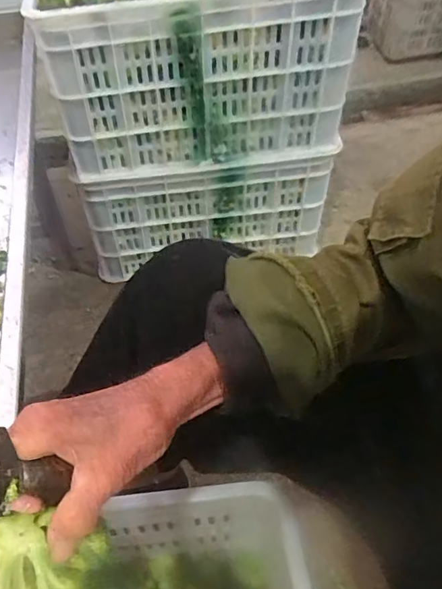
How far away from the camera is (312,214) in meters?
1.098

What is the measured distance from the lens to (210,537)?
2.026ft

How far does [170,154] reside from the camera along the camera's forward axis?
0.960 metres

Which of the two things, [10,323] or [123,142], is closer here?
[10,323]

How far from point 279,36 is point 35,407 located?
0.735 m

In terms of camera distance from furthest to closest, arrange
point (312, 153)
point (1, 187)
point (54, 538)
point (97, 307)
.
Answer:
point (97, 307) > point (312, 153) > point (1, 187) > point (54, 538)

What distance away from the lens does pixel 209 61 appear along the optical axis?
0.860 m

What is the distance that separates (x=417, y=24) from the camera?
1.636m

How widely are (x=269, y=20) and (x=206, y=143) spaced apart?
20.9 cm

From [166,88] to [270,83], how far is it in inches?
6.72

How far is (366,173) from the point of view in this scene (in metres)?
1.497

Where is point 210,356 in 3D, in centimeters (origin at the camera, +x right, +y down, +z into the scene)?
(-0.8, 4.4, 33.3)

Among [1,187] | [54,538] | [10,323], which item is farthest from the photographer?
[1,187]

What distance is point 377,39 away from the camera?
5.565 ft

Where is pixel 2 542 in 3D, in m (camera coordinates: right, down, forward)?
(-0.129, 0.146, 0.262)

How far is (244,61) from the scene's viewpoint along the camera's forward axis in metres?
0.858

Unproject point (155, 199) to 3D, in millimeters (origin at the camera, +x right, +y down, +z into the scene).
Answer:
(-133, -175, 1011)

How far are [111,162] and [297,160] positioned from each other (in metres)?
0.343

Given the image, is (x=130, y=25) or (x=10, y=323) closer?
(x=10, y=323)

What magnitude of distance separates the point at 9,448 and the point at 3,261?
39.1 cm

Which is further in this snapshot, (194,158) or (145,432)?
(194,158)

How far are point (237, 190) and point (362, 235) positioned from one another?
658mm

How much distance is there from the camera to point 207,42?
0.837 meters
